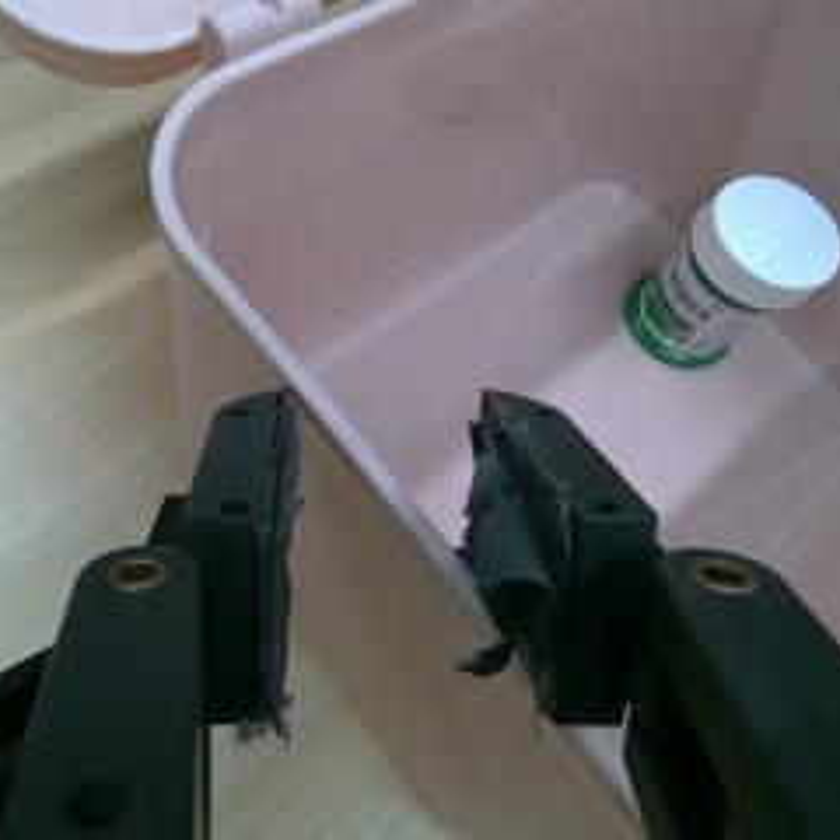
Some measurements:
- Tell me if the white cap is wider than 8 cm. (yes/no)
- No
- Camera-to-white cap range? Tell me briefly.
- Maybe 21.8 cm.
